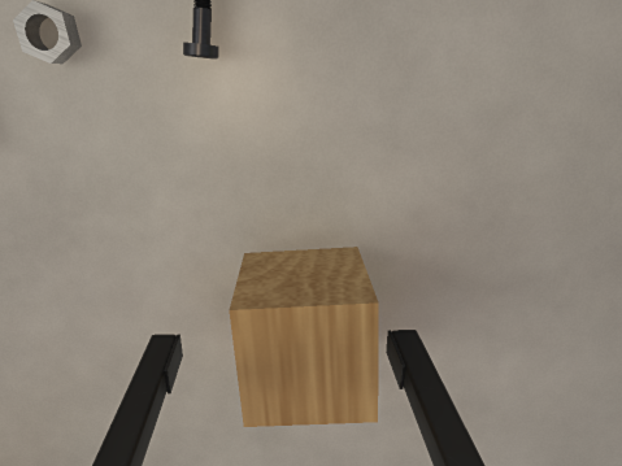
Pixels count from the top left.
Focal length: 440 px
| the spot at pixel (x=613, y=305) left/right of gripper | right |
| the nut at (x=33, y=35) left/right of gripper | left |
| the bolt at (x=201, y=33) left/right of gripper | left |
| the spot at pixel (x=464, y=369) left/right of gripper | right |
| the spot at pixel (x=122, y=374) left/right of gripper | left |
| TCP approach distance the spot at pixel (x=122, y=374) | 2.2 cm |
